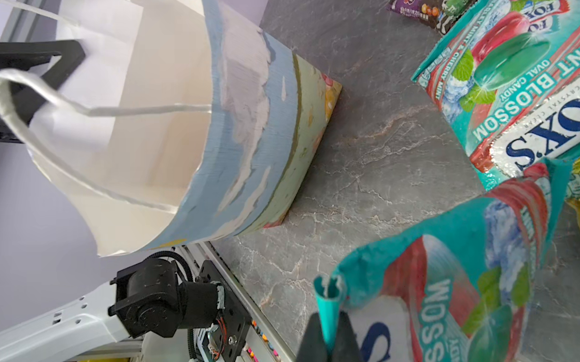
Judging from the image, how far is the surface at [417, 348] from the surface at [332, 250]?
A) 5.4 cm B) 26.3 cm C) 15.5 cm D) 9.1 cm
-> B
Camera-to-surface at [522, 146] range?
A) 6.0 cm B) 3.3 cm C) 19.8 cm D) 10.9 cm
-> C
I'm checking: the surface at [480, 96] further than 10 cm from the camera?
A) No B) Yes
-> B
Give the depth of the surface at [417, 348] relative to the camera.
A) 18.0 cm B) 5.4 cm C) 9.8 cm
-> C
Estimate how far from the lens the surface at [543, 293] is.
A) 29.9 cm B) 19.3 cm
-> B
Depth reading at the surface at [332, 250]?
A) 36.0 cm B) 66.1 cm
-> A
